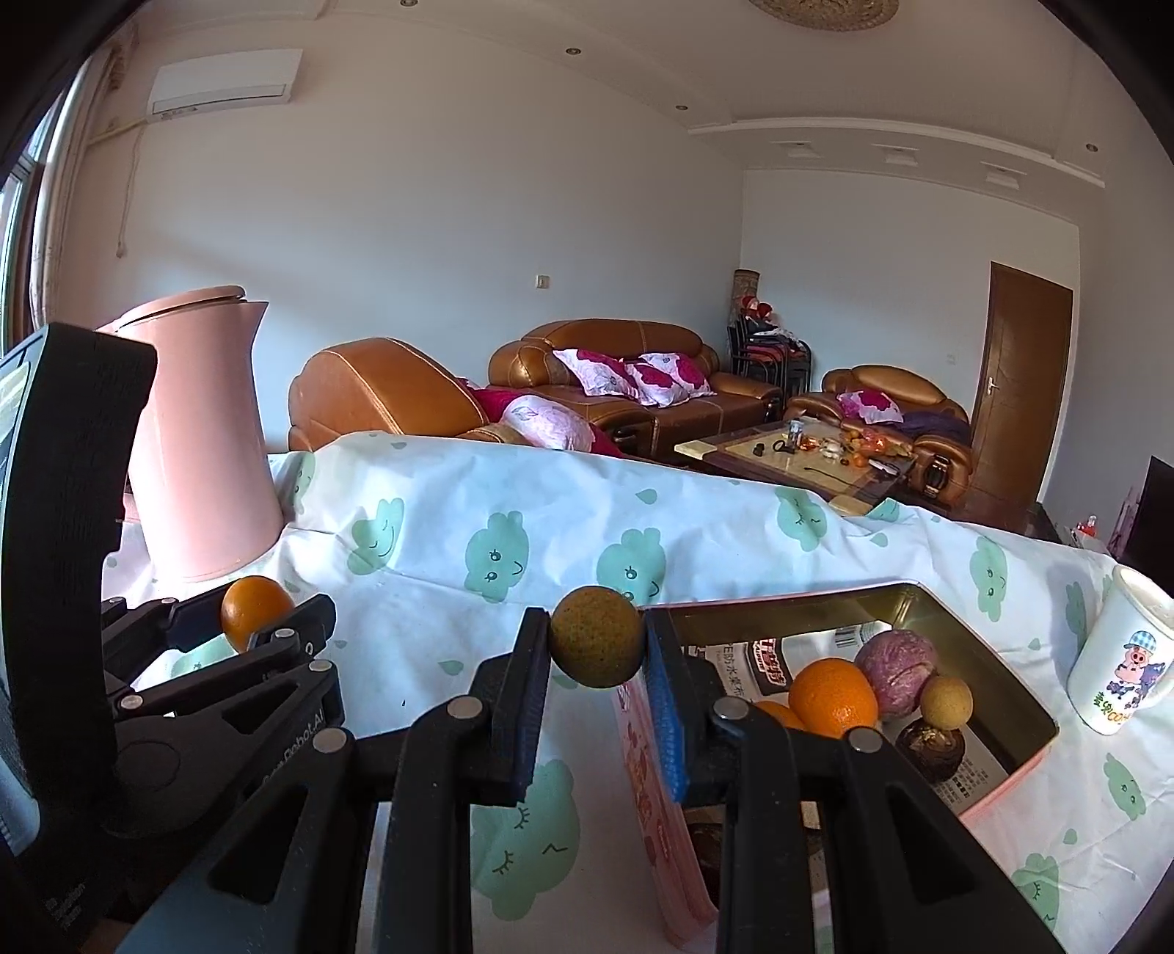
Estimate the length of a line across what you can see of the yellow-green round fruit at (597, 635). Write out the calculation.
Physical size ≈ 2.7 cm
Edges: (597, 585), (597, 688)
Apparent size = 688 − 585 = 103 px
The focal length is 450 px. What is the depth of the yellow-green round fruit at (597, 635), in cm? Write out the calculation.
Distance from the camera = focal length × physical size / apparent size = 450 × 2.7 / 103 = 11.8 cm
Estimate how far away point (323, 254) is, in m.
1.68
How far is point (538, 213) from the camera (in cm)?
242.7
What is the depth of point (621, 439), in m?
2.18
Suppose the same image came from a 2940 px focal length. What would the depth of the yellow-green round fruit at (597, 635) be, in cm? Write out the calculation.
Distance from the camera = focal length × physical size / apparent size = 2940 × 2.7 / 103 = 77.1 cm
